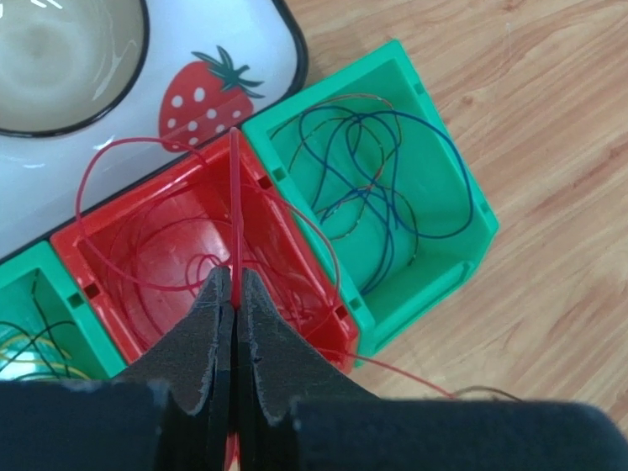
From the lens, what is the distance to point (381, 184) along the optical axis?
0.423m

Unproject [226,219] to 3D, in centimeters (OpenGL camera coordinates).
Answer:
(-6.2, 1.2, -37.8)

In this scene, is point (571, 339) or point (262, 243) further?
point (571, 339)

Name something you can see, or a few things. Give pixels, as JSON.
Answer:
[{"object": "thin red wire", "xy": [235, 198]}]

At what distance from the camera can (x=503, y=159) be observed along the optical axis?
0.481 metres

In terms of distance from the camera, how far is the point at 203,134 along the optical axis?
1.219 ft

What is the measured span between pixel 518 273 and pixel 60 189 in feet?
1.211

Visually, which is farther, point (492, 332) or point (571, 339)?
point (571, 339)

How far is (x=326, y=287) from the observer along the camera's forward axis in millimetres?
324

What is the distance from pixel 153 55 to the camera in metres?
0.359

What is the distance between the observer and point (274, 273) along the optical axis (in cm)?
36.7

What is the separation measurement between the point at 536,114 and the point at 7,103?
16.62 inches

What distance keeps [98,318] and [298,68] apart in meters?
0.225

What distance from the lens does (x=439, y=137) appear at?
358 millimetres

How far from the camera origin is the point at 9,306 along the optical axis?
31.9cm

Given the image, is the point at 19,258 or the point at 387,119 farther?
the point at 387,119

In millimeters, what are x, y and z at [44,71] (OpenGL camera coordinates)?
(-170, 104, -321)

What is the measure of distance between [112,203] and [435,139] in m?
0.206
